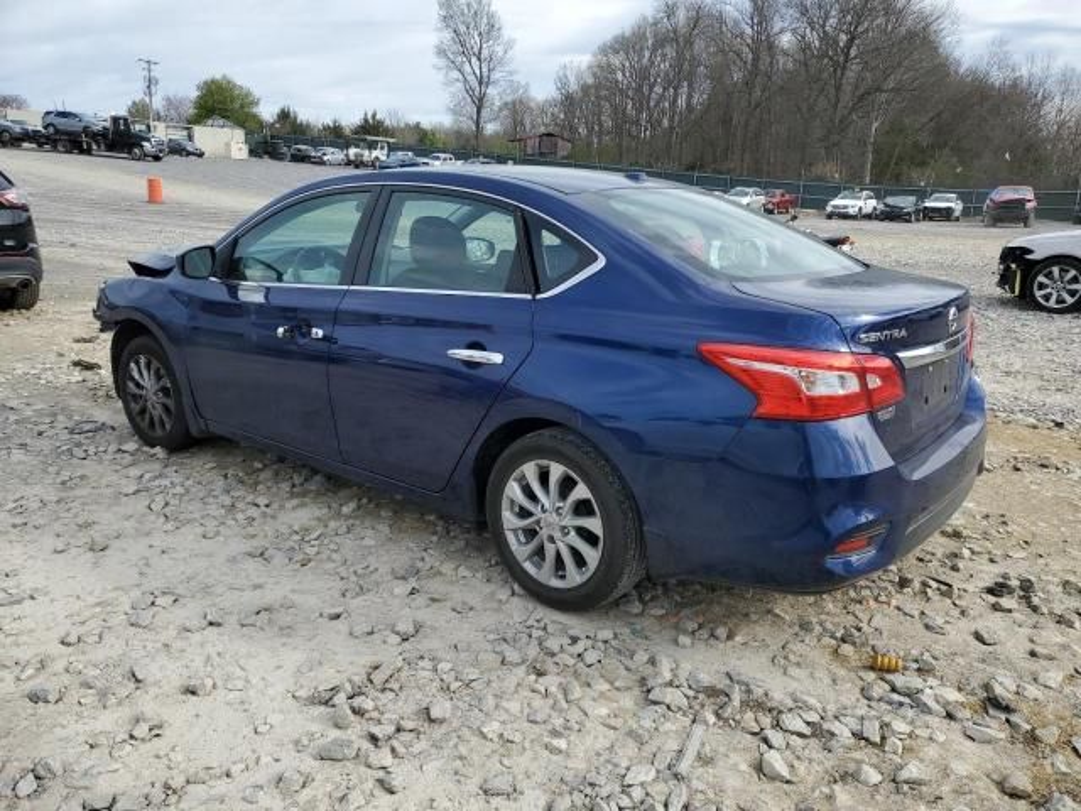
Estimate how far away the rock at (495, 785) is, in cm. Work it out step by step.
Edges: (480, 787), (514, 787)
True size ≈ 9.7 cm
Size in the image = 514 - 480 = 34 px
Focal length ≈ 890 px
Depth = focal length * true size / size in the image = 890 * 9.7 / 34 = 253.9 cm
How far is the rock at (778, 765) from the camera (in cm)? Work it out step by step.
Edges: (765, 749), (788, 782)
True size ≈ 11.8 cm
Size in the image = sqrt((788 - 765)^2 + (782 - 749)^2) = 40 px
Depth = focal length * true size / size in the image = 890 * 11.8 / 40 = 262.6 cm
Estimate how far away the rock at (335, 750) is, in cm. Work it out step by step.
Edges: (317, 749), (358, 749)
True size ≈ 12.4 cm
Size in the image = 358 - 317 = 41 px
Depth = focal length * true size / size in the image = 890 * 12.4 / 41 = 269.2 cm
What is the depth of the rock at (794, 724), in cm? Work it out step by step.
Edges: (778, 717), (811, 730)
True size ≈ 11.4 cm
Size in the image = sqrt((811 - 778)^2 + (730 - 717)^2) = 35 px
Depth = focal length * true size / size in the image = 890 * 11.4 / 35 = 289.9 cm
